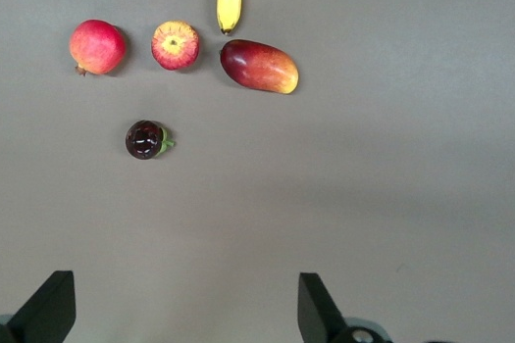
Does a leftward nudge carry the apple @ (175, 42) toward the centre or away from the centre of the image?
Away from the centre

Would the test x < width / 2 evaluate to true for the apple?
Yes

